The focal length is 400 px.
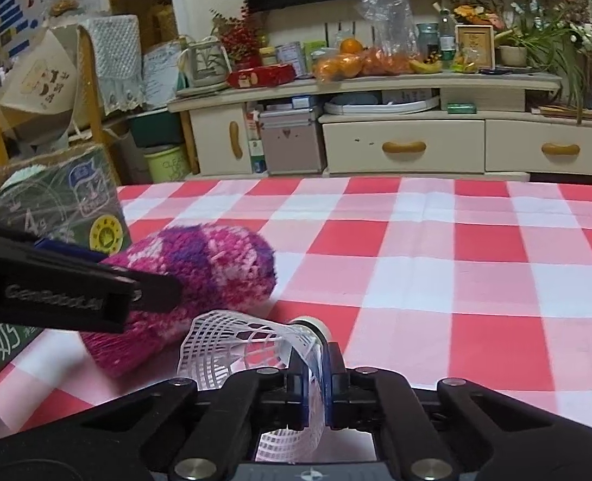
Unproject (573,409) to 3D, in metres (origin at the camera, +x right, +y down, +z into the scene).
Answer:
(0.120, 0.073, 0.134)

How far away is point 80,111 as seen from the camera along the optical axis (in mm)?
1407

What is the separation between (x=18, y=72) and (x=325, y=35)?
1182 mm

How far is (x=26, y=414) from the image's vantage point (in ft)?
0.584

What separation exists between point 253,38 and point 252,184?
123.6cm

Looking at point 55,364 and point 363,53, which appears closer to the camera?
point 55,364

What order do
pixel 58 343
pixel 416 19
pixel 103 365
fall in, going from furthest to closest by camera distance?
pixel 416 19
pixel 58 343
pixel 103 365

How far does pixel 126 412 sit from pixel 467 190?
1.113ft

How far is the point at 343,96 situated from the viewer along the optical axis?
1291mm

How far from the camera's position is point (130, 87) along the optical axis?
1.503 meters

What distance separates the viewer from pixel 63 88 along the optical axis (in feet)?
4.264

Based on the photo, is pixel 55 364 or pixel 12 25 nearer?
pixel 55 364

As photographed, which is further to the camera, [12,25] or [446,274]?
[12,25]

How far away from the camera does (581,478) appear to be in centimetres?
4.3

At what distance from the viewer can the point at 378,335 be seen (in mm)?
204

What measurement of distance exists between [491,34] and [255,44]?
870 mm

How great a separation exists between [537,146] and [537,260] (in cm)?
106.7

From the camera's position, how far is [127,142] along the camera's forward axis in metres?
1.881

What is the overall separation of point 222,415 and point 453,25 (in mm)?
1445

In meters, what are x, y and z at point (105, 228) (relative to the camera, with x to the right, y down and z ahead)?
(-0.154, -0.010, 0.302)

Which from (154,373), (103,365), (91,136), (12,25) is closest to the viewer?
(103,365)

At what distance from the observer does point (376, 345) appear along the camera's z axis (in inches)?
7.78

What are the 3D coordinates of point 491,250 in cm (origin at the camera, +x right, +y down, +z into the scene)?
(13.3, 0.6, 25.3)
